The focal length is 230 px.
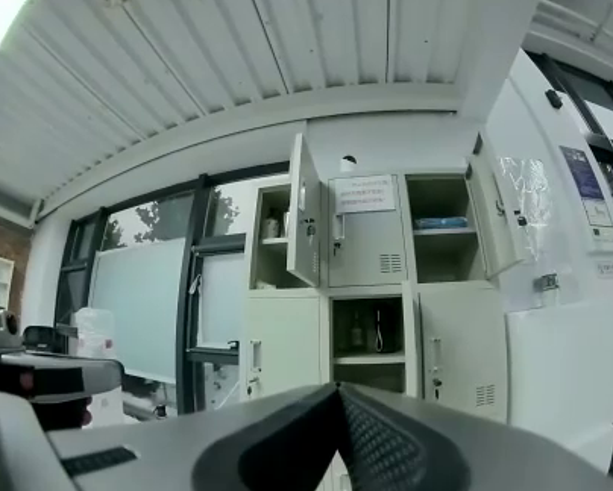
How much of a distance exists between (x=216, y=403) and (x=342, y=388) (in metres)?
2.025

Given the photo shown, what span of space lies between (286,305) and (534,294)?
93.3 cm

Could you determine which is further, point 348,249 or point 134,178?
point 134,178

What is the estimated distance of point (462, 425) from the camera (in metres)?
0.047

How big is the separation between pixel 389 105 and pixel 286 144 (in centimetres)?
82.5

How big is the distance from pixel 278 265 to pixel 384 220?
54.3cm

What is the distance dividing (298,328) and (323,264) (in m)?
0.232

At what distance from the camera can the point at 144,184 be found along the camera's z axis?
2245 millimetres

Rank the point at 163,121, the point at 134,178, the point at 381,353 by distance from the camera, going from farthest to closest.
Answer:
1. the point at 134,178
2. the point at 163,121
3. the point at 381,353

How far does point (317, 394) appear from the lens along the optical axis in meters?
0.091

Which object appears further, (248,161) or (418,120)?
(248,161)

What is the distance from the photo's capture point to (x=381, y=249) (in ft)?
2.435

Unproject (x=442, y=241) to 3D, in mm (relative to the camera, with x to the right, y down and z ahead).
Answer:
(548, -26, 836)

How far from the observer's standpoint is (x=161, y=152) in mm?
1896

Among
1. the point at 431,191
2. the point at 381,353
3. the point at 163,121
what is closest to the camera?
the point at 381,353

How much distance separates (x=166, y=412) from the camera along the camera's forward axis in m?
1.514

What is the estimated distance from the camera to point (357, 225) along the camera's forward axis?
0.793m

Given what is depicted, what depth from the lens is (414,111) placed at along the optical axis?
1474mm

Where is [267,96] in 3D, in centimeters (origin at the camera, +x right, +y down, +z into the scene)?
(-32.5, -117.0, 167.9)

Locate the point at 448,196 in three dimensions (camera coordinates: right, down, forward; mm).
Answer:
(615, -233, 893)

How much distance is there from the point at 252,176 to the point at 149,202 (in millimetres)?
1307

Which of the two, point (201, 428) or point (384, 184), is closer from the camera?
point (201, 428)

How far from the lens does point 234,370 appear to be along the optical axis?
157.8 cm
